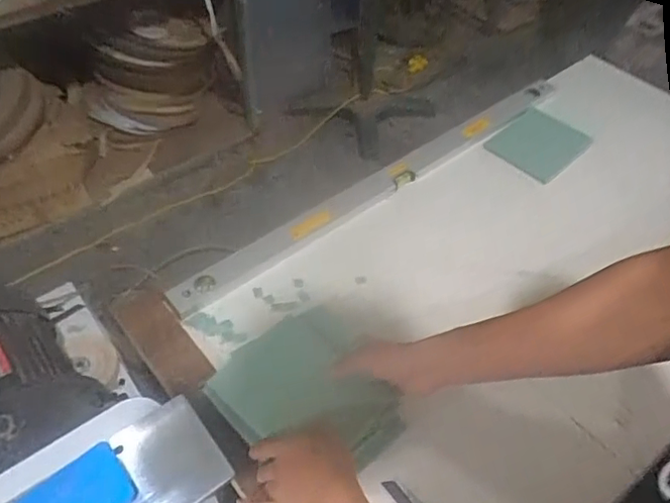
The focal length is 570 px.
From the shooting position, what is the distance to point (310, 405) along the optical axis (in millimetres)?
728

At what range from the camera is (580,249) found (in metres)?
1.069

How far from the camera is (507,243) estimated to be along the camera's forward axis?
106.4 cm

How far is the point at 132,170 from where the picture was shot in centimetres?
233.1

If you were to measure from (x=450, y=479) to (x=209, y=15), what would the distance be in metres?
1.670

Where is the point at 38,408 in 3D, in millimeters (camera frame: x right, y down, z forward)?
(-416, 220, 803)

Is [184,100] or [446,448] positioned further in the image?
[184,100]

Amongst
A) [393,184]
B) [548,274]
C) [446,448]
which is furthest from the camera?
[393,184]

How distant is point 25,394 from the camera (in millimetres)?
805

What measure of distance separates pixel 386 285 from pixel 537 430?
324mm

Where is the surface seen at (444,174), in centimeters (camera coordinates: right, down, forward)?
(22.6, -15.9, 117.9)

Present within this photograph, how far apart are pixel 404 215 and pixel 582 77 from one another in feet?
2.056

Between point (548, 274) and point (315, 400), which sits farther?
point (548, 274)

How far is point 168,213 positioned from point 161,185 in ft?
0.421

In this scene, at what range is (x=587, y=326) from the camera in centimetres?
55.4

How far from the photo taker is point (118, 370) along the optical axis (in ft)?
3.688

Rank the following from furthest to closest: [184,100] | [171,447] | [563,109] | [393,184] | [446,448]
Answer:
[184,100] > [563,109] > [393,184] > [446,448] > [171,447]

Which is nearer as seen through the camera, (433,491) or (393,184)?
(433,491)

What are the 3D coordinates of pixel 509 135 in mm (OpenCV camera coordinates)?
(386, -256, 1269)

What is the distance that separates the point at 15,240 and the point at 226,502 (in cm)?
153.7

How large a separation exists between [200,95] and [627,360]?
217.0cm

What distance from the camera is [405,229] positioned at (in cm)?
107.8

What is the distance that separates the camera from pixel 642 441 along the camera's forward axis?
31.50 inches
